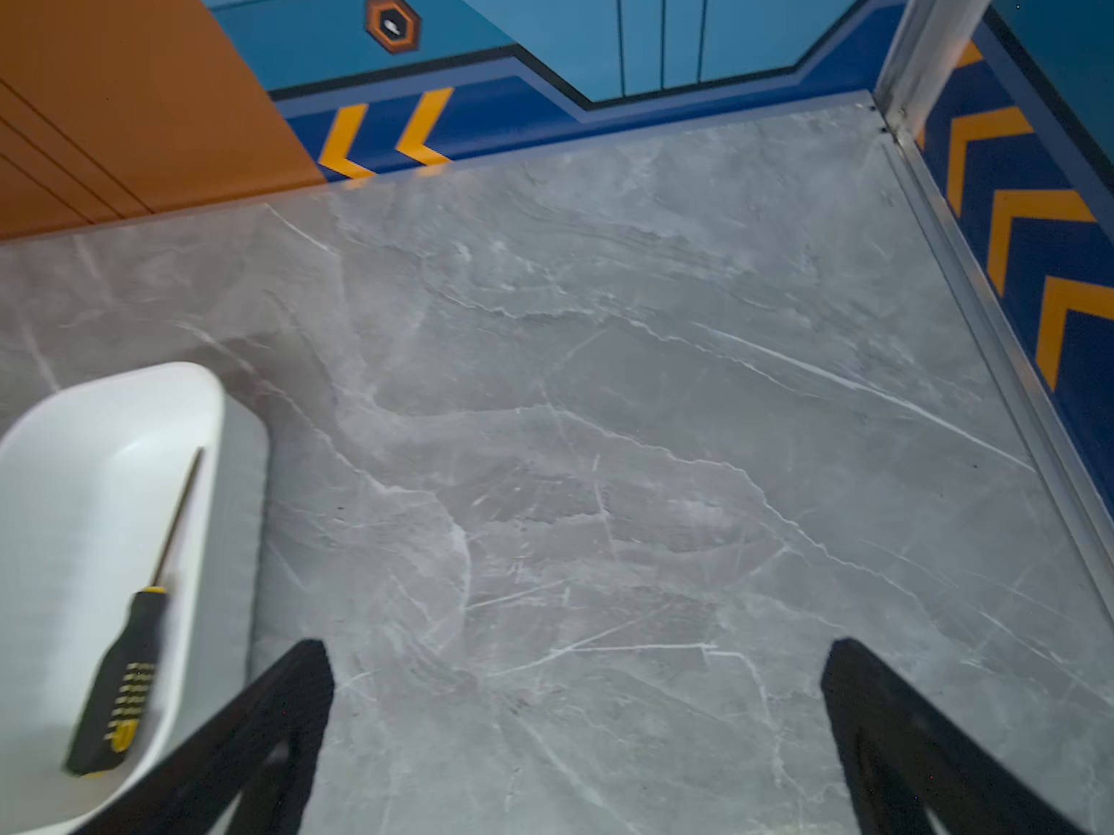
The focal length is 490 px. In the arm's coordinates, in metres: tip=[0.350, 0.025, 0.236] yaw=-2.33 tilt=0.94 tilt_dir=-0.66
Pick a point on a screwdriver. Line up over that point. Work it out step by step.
Screwdriver: pixel (115, 706)
Going straight down, the gripper lands at: (632, 653)
Error right in the picture ≈ -0.312 m
Error up in the picture ≈ -0.024 m
Picture right, in the arm's axes = (cos(yaw), sin(yaw)) = (cos(-2.33), sin(-2.33)) = (-0.688, -0.725)
Picture up, in the arm's axes = (-sin(yaw), cos(yaw)) = (0.725, -0.688)
Move = error right × picture right + error up × picture up = -0.312 × (-0.688, -0.725) + (-0.024) × (0.725, -0.688) = (0.197, 0.243) m
Goal = tip + move = (0.350, 0.025) + (0.197, 0.243) = (0.547, 0.268) m
Distance to move = √(0.197² + 0.243²) = 0.313 m
Lined up already (within 0.02 m)? 0.313 ≥ 0.02, so no
